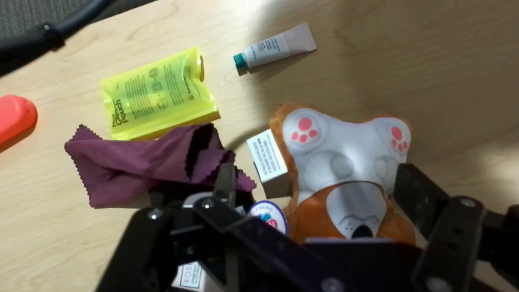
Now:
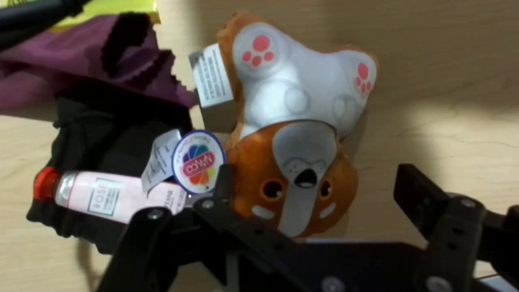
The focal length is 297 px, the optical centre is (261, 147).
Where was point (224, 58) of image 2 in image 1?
[276, 139]
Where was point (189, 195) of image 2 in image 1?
hidden
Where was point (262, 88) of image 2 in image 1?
[311, 159]
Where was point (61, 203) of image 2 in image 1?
hidden
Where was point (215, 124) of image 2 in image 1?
[275, 194]
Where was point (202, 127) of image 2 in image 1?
[264, 198]
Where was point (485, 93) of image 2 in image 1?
out of view
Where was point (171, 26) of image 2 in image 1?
[229, 119]
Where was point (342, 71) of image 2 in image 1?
[378, 136]
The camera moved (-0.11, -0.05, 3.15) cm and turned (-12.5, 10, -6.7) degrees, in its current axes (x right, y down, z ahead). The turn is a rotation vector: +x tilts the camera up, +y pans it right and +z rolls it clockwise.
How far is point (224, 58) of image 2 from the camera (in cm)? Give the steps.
Match in image 1: (276, 139)
Lens distortion: small
With the camera's turn undone = (276, 139) rotated by (12.5, -10, 6.7) degrees = (228, 71)
Parallax in y = 71 − 58 = 13 px
Pixels from centre = 71 − 147 = -76 px
Depth = (focal length × move down − pixels from centre × move ahead) ÷ parallax = (297 × (-0.05) − (-76) × 3.15) ÷ 13 = (-14.85 − (-239.4)) ÷ 13 = 224.55 ÷ 13 = 17.3 cm
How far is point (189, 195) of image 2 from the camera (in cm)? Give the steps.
Match in image 1: hidden, so can't triangulate
Depth by eye ≈ 16.6 cm
